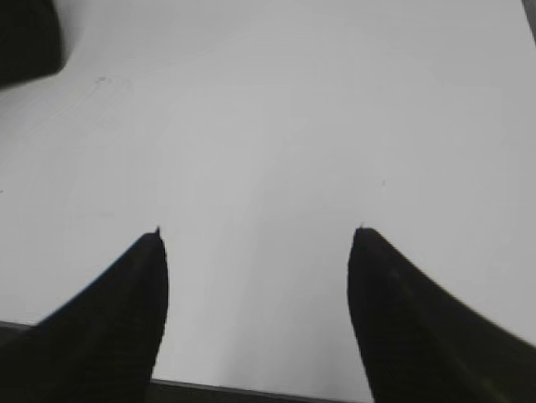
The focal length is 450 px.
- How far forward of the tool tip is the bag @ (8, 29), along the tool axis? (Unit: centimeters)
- about 34 cm
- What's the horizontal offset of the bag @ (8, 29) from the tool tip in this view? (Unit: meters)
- 0.22 m left
